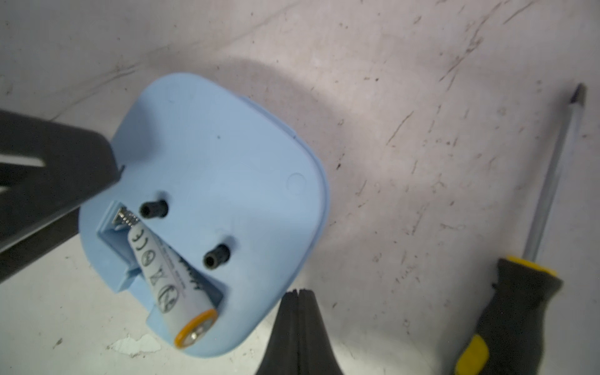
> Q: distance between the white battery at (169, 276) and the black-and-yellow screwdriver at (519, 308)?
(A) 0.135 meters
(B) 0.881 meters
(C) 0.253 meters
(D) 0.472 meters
A
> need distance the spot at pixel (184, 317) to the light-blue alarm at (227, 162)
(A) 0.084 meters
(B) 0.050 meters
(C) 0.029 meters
B
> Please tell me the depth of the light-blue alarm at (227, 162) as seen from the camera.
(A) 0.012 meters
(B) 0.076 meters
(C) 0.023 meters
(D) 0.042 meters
B
